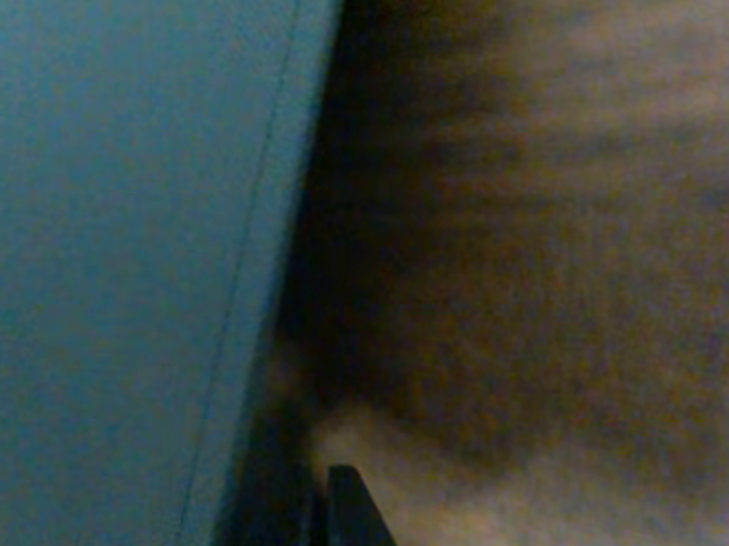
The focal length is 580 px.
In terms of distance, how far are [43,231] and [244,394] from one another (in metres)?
0.065

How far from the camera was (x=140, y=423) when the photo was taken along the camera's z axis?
0.249ft

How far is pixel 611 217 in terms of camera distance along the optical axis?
82mm

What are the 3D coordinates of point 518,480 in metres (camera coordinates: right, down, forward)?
(0.026, 0.035, 0.100)

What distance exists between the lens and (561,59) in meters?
0.081

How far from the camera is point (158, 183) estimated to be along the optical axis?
87 millimetres

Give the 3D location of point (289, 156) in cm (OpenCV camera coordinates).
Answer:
(-0.9, -1.4, 7.2)

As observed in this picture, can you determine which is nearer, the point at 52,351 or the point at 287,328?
the point at 52,351

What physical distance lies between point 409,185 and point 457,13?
0.027m

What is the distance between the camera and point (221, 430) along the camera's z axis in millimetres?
67

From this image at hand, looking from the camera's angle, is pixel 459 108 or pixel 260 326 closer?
pixel 260 326

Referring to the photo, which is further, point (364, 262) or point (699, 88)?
point (364, 262)

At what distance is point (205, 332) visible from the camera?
0.239ft

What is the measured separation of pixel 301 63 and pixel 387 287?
1.83 inches

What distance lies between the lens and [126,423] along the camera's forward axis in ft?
0.255

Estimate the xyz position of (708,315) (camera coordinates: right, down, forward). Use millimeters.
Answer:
(44, 6, 78)

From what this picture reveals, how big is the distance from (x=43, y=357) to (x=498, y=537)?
0.086m

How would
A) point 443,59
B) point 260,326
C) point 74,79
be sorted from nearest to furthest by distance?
point 260,326 → point 443,59 → point 74,79

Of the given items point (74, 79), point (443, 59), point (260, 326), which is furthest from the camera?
point (74, 79)

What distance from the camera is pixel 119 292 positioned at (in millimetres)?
87

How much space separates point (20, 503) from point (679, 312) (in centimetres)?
10.3

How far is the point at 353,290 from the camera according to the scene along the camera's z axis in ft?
0.370

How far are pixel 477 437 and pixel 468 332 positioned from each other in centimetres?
1.9
